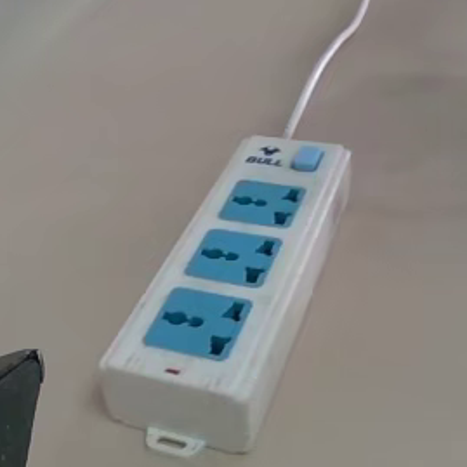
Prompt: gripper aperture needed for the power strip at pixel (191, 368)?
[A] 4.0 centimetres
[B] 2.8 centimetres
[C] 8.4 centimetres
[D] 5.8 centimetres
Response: D

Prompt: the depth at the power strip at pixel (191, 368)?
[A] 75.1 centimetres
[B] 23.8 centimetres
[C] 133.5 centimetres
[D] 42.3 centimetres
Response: B

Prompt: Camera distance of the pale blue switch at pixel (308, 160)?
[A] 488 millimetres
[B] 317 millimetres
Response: B

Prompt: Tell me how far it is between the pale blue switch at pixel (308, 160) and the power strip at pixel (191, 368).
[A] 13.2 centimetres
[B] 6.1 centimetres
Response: A

